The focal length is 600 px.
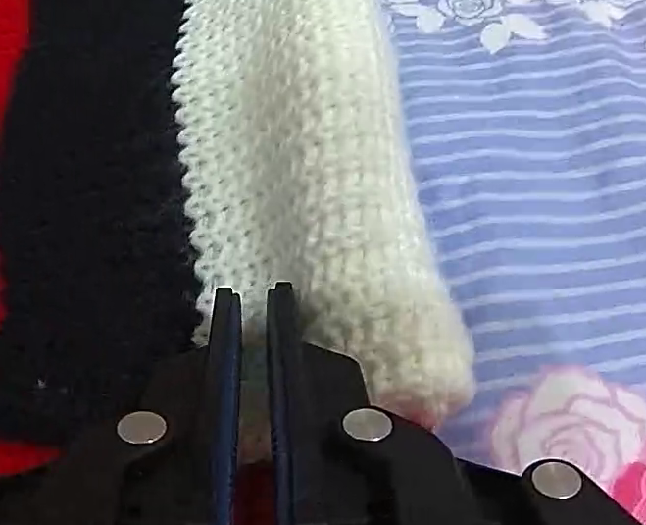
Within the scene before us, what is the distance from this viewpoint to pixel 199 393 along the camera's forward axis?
3.61 inches

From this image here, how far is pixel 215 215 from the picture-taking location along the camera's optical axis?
0.456ft

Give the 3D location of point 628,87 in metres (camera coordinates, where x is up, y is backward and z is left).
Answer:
(0.051, -0.170, -0.099)

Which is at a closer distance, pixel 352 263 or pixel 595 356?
pixel 352 263

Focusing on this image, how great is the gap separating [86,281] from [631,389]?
13.4 cm

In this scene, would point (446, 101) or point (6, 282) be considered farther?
point (446, 101)

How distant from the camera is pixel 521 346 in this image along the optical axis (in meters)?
0.140

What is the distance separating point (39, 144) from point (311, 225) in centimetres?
8.8

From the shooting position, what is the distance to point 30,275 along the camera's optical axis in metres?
0.141

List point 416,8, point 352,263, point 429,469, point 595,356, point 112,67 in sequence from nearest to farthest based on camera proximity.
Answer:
1. point 429,469
2. point 352,263
3. point 595,356
4. point 112,67
5. point 416,8

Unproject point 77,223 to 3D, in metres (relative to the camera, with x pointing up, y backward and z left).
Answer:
(0.009, -0.145, 0.062)

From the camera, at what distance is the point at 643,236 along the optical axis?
0.149 metres

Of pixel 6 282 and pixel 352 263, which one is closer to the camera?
pixel 352 263

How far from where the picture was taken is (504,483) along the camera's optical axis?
82 millimetres

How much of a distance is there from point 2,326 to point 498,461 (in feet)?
0.401

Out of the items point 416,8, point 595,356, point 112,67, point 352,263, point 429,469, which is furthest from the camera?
point 416,8

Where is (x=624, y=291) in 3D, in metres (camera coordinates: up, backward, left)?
(-0.010, -0.144, -0.078)

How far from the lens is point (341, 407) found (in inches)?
3.61

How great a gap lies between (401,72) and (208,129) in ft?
0.222

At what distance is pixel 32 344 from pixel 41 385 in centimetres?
1.1

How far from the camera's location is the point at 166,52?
0.162 metres

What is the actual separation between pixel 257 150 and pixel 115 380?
62 millimetres

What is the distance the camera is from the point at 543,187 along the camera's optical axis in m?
0.158
